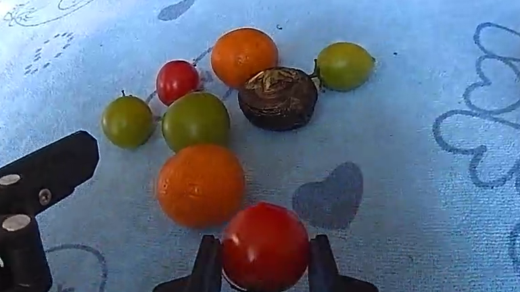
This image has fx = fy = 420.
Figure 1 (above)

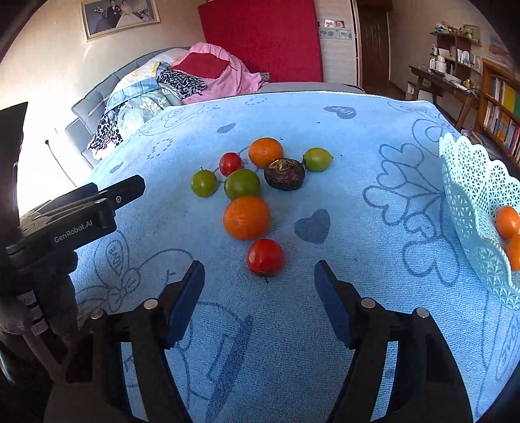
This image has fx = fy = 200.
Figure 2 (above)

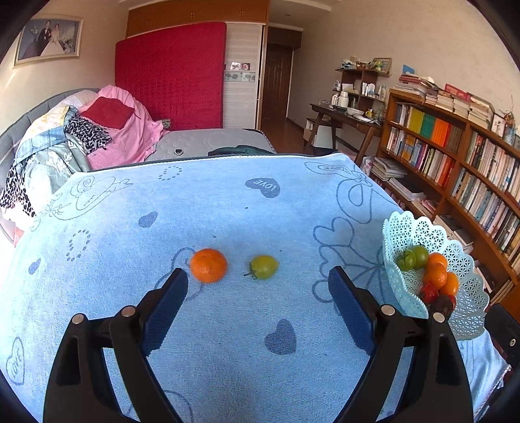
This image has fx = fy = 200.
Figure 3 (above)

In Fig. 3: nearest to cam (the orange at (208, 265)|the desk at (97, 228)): the orange
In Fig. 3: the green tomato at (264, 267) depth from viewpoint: 0.208 m
